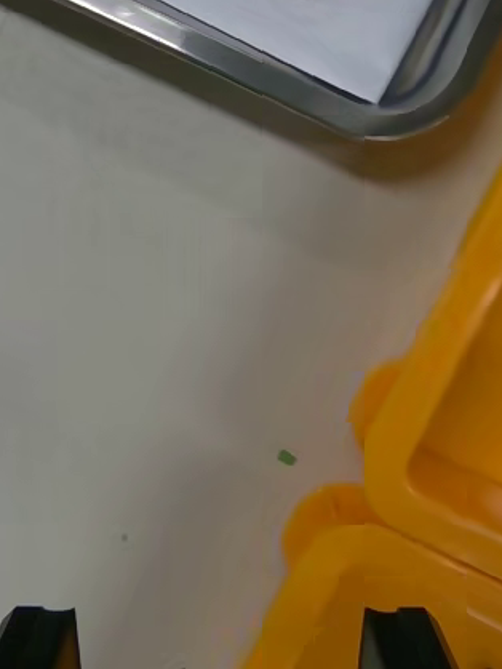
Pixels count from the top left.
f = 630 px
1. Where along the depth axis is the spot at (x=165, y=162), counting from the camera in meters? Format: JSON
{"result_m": 0.268}
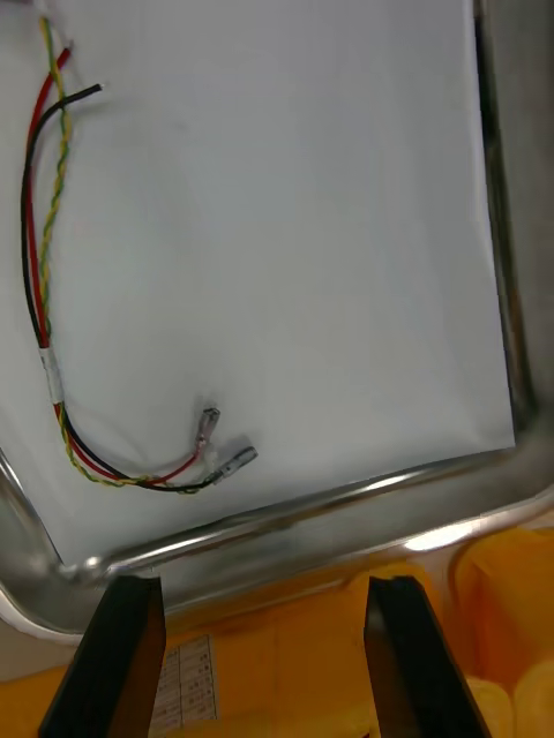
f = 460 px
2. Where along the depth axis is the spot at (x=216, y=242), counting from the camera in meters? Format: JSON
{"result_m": 0.164}
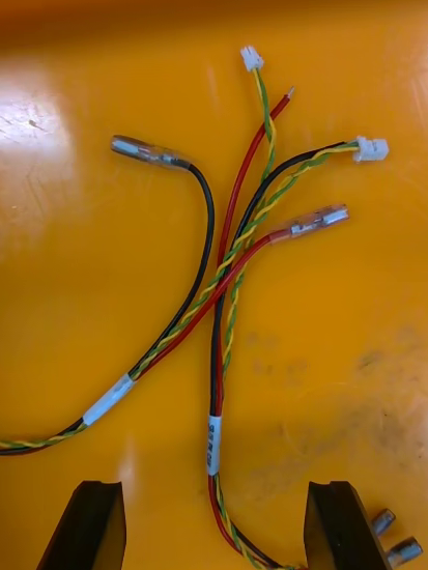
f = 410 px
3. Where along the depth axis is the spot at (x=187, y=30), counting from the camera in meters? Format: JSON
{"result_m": 0.109}
